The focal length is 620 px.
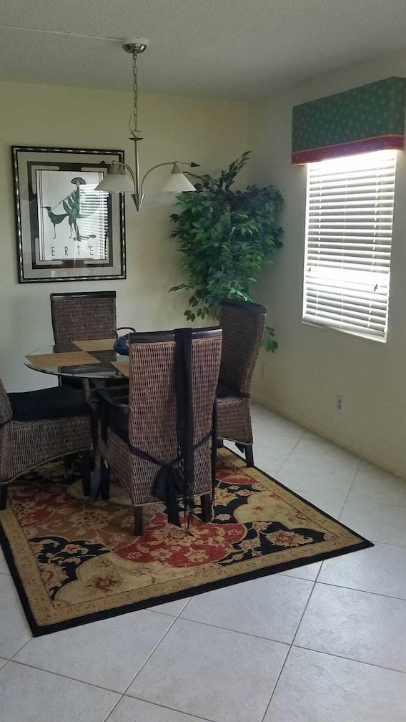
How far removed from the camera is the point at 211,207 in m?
4.34

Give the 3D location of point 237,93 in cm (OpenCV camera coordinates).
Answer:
(26, -198, 452)

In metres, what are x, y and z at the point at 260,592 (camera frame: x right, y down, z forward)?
(0.23, 0.94, 2.53)

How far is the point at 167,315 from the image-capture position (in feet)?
16.2

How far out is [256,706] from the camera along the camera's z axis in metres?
1.96

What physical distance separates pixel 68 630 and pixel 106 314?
2.39 meters

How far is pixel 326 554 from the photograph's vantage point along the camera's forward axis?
280cm

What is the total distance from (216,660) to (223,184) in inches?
140

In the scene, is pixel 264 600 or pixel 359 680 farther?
pixel 264 600

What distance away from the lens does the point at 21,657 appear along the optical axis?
7.09 feet

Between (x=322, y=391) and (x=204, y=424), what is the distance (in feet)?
5.38

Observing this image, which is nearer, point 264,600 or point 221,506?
point 264,600

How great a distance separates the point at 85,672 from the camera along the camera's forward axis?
209 cm

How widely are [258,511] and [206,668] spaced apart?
1160 millimetres

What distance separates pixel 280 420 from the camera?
472cm

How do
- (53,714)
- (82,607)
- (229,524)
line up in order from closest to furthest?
(53,714) → (82,607) → (229,524)

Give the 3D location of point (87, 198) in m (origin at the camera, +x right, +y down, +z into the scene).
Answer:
(-0.85, -1.19, 4.50)

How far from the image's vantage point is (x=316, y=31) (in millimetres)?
3061

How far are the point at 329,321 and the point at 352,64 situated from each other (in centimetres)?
161

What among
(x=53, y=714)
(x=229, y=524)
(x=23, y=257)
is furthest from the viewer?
(x=23, y=257)

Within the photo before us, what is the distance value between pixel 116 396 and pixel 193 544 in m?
0.93

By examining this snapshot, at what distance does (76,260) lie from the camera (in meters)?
4.56

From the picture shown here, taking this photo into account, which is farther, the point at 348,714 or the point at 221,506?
the point at 221,506
